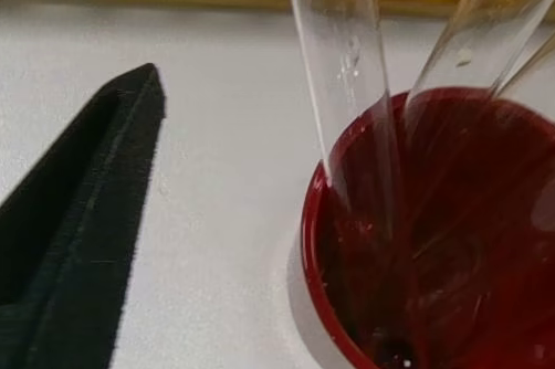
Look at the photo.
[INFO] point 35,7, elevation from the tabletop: 0 centimeters
